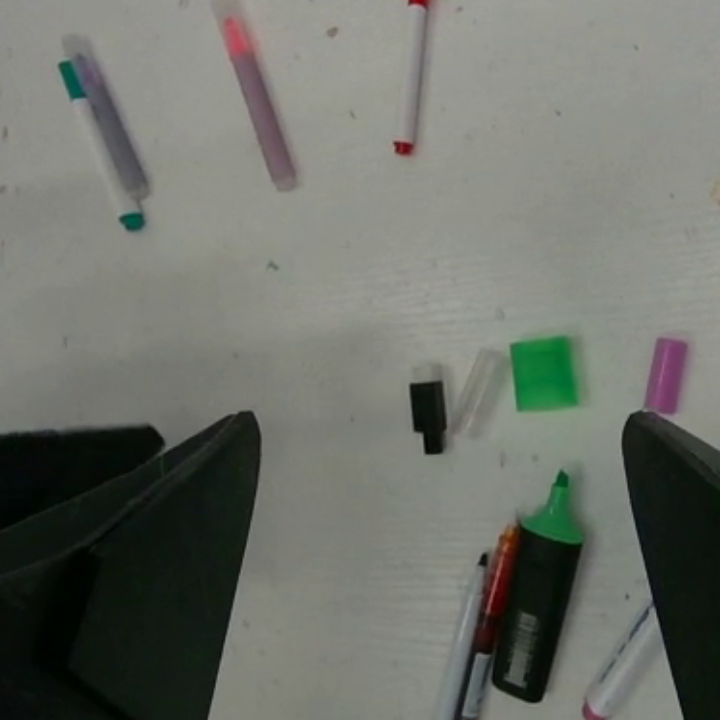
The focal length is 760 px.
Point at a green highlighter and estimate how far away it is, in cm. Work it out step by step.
Pixel: (549, 543)
Edges: (519, 698), (563, 473)
Size in the image = √((563 − 519)² + (698 − 473)²) = 229 px
Real size ≈ 9.8 cm
Depth = focal length × real size / size in the image = 760 × 9.8 / 229 = 32.5 cm
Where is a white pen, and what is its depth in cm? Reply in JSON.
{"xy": [466, 620], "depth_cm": 34.2}
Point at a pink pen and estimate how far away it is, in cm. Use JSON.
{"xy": [241, 49], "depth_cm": 40.7}
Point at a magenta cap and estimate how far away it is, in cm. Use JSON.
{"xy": [665, 384], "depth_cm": 30.6}
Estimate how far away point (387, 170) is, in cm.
37.3
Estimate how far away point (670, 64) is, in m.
0.320
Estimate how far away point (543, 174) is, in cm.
34.0
